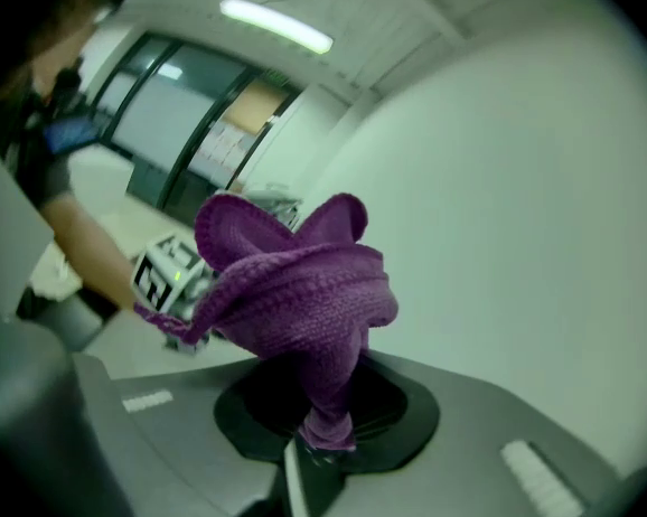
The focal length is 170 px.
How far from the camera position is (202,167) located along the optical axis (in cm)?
180.7

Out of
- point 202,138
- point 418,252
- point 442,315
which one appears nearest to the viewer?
point 442,315

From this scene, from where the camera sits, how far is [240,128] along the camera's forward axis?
175.0 cm

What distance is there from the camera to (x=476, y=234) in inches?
8.37

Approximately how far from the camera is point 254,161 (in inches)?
69.09

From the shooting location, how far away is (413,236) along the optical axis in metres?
0.331

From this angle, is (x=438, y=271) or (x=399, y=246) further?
(x=399, y=246)

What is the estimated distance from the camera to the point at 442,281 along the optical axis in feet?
0.765

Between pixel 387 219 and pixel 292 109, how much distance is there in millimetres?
2131

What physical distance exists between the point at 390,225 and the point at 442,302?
0.825 ft

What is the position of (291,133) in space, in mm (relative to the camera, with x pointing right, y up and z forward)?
(-389, 1464, 1723)

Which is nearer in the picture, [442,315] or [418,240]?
[442,315]

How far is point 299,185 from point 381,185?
1492 millimetres

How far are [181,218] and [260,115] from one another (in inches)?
66.42

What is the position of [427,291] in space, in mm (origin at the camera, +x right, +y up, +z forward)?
(171, -55, 249)

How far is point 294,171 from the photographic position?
6.091ft

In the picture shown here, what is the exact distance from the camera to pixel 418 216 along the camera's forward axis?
34.6cm
